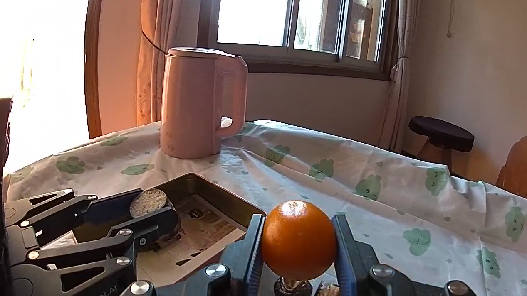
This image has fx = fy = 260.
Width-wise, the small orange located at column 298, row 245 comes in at 3.0 cm.
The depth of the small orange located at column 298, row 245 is 9.5 cm.
